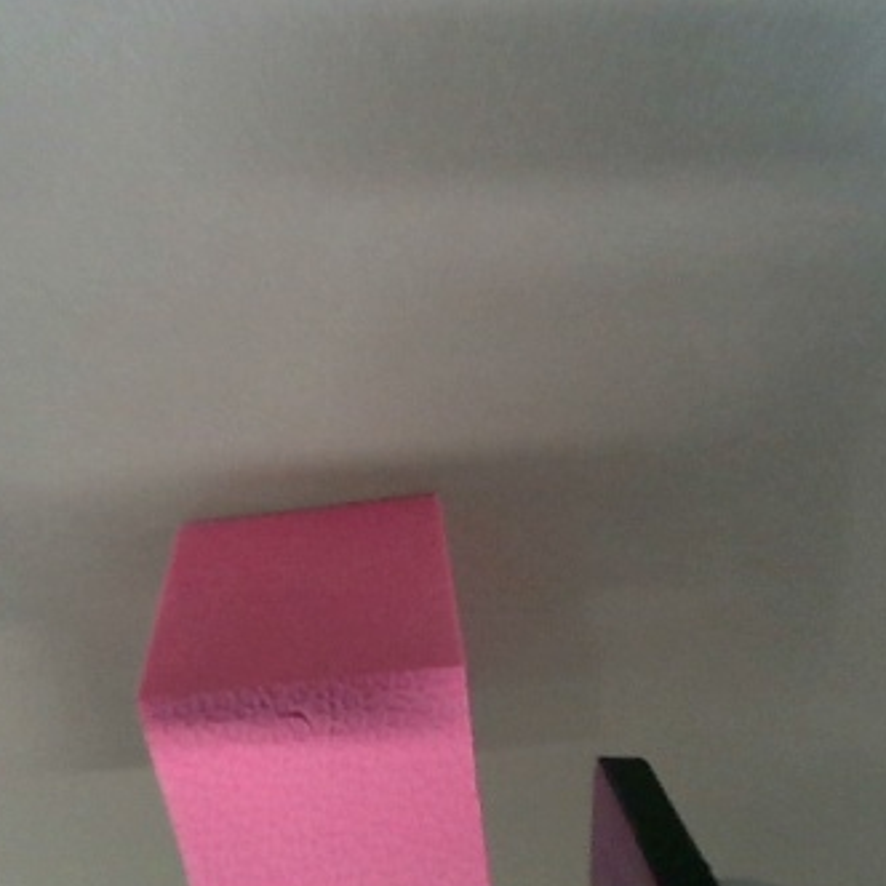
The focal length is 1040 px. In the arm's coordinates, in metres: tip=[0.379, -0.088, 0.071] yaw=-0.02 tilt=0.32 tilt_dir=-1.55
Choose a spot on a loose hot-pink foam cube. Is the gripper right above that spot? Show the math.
Loose hot-pink foam cube: pixel (313, 703)
Where the gripper would land: (294, 719)
Error right in the picture ~ 0.003 m
Error up in the picture ~ 0.004 m
Picture right, in the arm's axes = (cos(yaw), sin(yaw)) = (cos(-0.02), sin(-0.02)) = (1.000, -0.020)
Picture up, in the arm's axes = (-sin(yaw), cos(yaw)) = (0.020, 1.000)
Move = error right * picture right + error up * picture up = 0.003 * (1.000, -0.020) + 0.004 * (0.020, 1.000) = (0.003, 0.004) m
New position = tip + move = (0.379, -0.088) + (0.003, 0.004) = (0.382, -0.084) m
Length of the move = sqrt(0.003**2 + 0.004**2) = 0.005 m
Lined up (within 0.02 m)? 0.005 < 0.02, so yes
